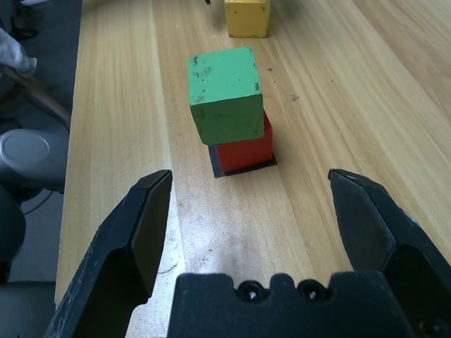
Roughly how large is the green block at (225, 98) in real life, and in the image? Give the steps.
Real size ≈ 5.6 cm
Endpoints: (218, 52), (233, 141)
Size in the image = sqrt((233 - 218)^2 + (141 - 52)^2) = 90 px
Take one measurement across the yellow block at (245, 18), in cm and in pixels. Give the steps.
Real size ≈ 4.3 cm
Endpoints: (226, 18), (268, 18)
Size in the image = 268 - 226 = 42 px
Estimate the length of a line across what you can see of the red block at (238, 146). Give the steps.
Real size ≈ 4.0 cm
Endpoints: (218, 154), (272, 134)
Size in the image = sqrt((272 - 218)^2 + (154 - 134)^2) = 58 px
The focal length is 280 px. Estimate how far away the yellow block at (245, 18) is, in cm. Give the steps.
Depth = focal length * real size / size in the image = 280 * 4.3 / 42 = 28.7 cm
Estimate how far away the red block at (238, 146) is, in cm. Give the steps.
Depth = focal length * real size / size in the image = 280 * 4.0 / 58 = 19.3 cm
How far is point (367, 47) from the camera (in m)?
0.265
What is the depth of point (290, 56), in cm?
27.0
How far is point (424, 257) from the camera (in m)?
0.072
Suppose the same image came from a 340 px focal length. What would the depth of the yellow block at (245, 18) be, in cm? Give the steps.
Depth = focal length * real size / size in the image = 340 * 4.3 / 42 = 34.8 cm
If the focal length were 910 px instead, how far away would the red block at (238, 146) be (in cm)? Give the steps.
Depth = focal length * real size / size in the image = 910 * 4.0 / 58 = 62.8 cm
